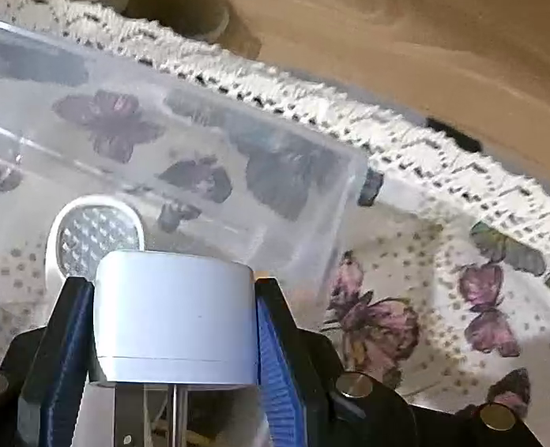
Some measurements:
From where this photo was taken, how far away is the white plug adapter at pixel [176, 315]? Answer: Approx. 10.0 cm
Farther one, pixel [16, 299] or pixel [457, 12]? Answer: Pixel [457, 12]
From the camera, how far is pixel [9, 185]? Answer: Approx. 19.9 cm
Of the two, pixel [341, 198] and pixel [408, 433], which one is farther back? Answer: Pixel [341, 198]
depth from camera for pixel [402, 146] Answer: Approx. 25.6 cm
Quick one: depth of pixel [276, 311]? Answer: Approx. 10.8 cm
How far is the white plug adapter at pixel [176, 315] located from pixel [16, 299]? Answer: Approx. 11.0 cm
